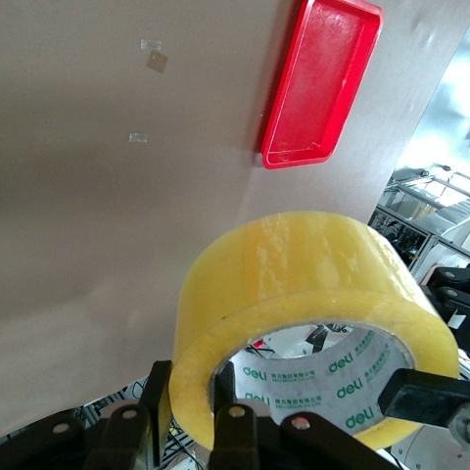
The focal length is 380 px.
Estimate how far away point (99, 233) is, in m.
0.636
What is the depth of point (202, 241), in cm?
83.7
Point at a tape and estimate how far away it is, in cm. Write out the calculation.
Position in the image: (312, 264)
Opposite edges: (176, 329), (448, 329)
Apparent span = 448 − 176 = 272 px
True span ≈ 9.3 cm
Distance from the camera = focal length × true span ÷ apparent span = 380 × 9.3 ÷ 272 = 13.0 cm
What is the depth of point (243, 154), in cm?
77.5
